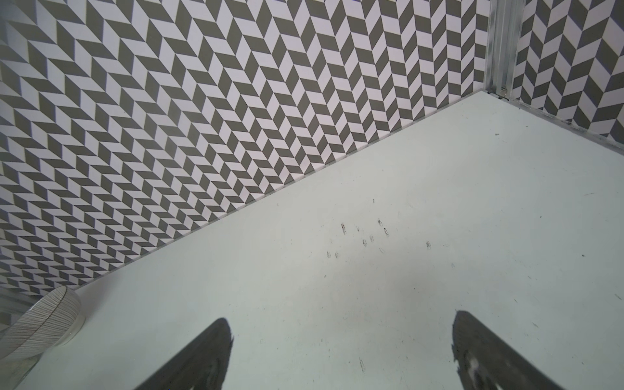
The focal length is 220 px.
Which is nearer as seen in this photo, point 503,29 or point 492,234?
point 492,234

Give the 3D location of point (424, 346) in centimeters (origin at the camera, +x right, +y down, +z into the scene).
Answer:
(7.8, 11.6, 19.4)

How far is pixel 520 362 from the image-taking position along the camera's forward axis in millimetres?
62

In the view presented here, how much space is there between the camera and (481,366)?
7.4cm

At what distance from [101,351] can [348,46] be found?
1.998 feet

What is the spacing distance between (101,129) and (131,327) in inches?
12.02

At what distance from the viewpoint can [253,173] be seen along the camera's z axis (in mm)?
457

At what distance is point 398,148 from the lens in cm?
39.2

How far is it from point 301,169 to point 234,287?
0.26 meters

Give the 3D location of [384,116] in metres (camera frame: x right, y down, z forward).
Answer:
(0.101, -0.175, 0.446)

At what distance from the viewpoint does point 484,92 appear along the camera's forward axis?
441 mm

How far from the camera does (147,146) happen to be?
38.3cm

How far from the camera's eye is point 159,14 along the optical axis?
29.7cm

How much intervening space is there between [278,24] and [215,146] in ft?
0.73

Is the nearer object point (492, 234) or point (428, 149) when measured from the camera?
point (492, 234)

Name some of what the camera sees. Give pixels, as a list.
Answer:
- glass bowl [43, 324]

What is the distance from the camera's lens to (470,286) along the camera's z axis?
0.688ft
